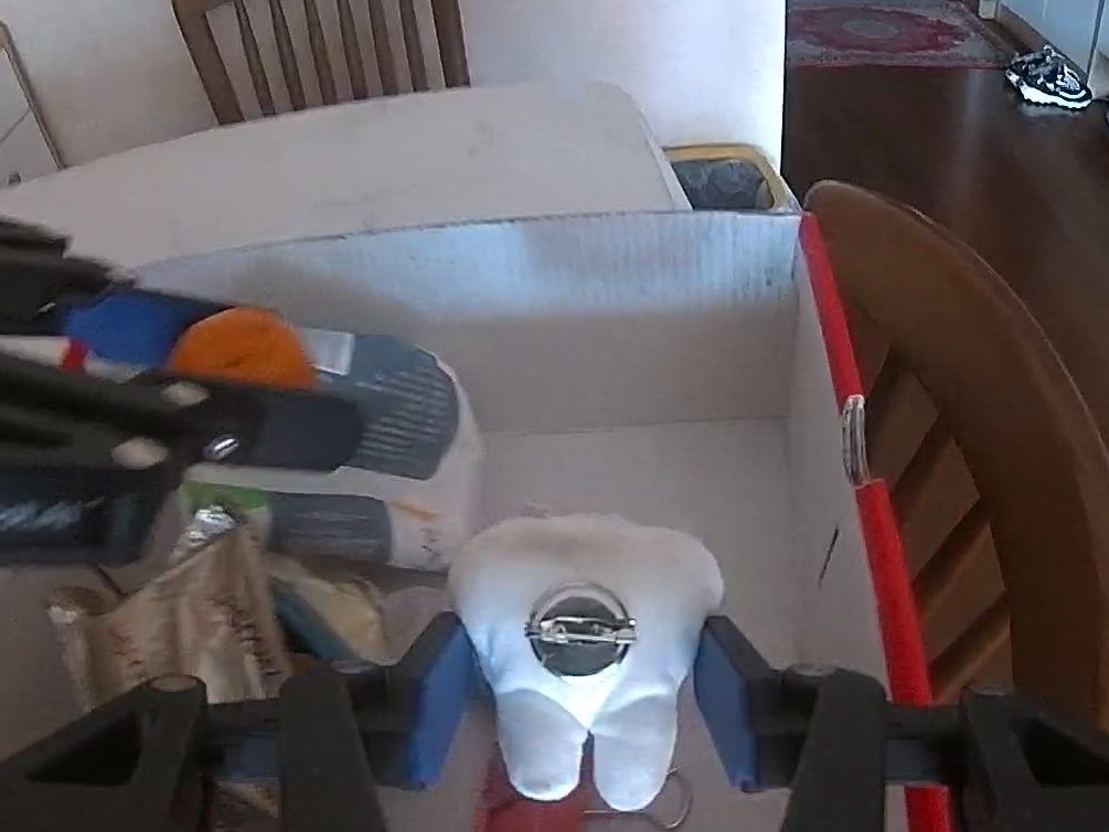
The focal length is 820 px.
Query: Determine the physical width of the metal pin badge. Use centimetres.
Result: 1.5 centimeters
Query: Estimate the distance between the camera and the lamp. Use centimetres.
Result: no lamp visible
